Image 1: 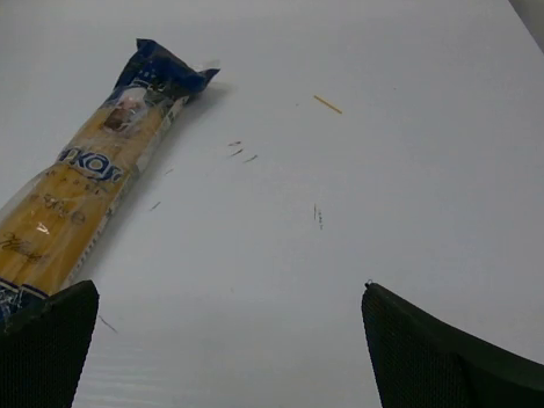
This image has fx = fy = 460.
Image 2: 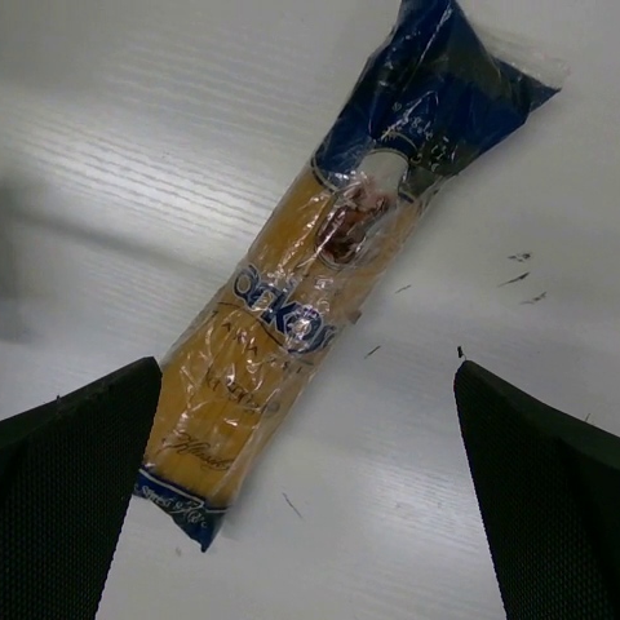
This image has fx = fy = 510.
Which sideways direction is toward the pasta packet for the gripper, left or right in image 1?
left
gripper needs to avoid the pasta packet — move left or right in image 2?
left
